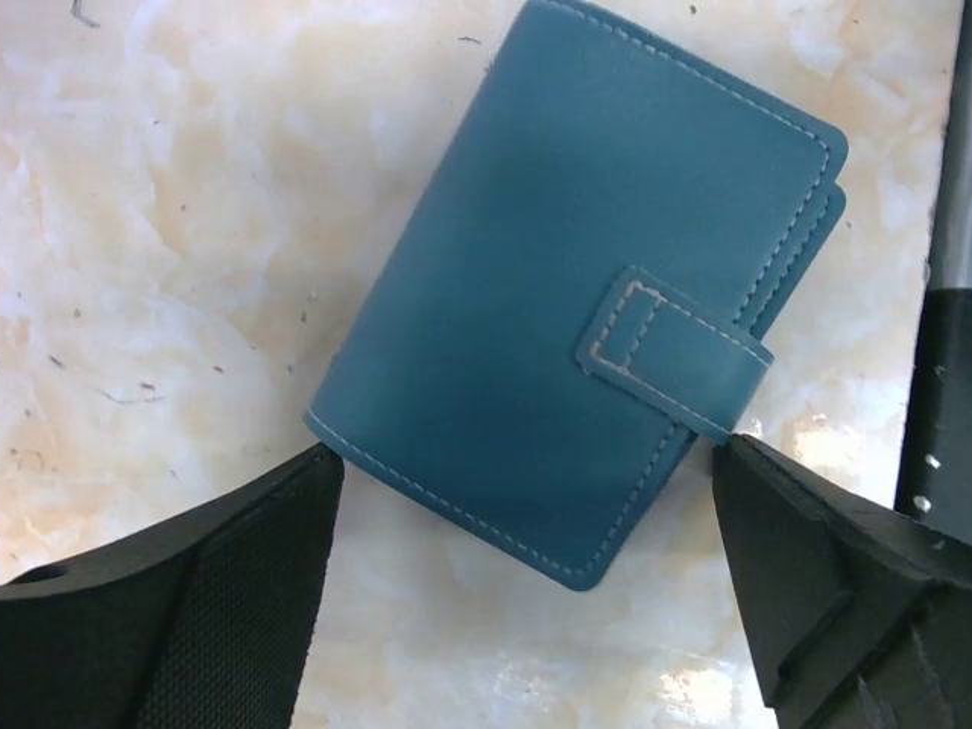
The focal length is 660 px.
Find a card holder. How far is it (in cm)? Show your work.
Position in the image: (631, 208)
Opposite edges: (464, 526), (710, 65)
Size in pixels = √((710 - 464)² + (526 - 65)²) = 523 px
Physical size ≈ 9.8 cm
Distance from the camera = focal length × physical size / size in pixels = 660 × 9.8 / 523 = 12.4 cm
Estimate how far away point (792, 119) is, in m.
0.119
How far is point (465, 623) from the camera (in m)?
0.160
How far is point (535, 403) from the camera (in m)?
0.127
